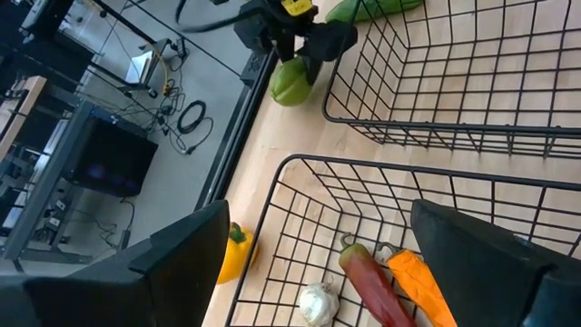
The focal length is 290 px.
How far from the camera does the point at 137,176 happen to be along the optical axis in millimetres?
2485

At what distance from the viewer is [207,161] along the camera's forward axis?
2.079 m

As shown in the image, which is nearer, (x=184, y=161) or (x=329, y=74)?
(x=329, y=74)

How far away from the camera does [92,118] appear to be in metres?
2.238

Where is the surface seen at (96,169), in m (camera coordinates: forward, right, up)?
(2.256, -1.518, -0.022)

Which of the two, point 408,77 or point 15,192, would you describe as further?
point 15,192

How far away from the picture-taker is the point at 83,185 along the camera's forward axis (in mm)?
2223

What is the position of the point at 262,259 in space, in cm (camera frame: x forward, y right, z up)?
(43.7, -4.5, -13.8)

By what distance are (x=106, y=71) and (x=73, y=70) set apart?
29.5 cm

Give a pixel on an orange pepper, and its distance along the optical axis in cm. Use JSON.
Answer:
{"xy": [419, 283], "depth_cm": 28.5}

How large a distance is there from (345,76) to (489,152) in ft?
0.793

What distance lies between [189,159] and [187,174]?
0.131 meters

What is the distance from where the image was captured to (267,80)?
1.905 feet

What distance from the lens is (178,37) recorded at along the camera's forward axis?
10.086ft

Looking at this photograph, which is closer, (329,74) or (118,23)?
(329,74)

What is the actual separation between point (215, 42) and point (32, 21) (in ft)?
4.631

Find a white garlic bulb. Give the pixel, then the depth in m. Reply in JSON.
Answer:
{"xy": [317, 304], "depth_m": 0.325}

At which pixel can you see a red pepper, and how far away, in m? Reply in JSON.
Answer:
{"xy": [377, 282], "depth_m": 0.307}

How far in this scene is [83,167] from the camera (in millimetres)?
2189

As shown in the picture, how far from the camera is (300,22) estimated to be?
380 mm
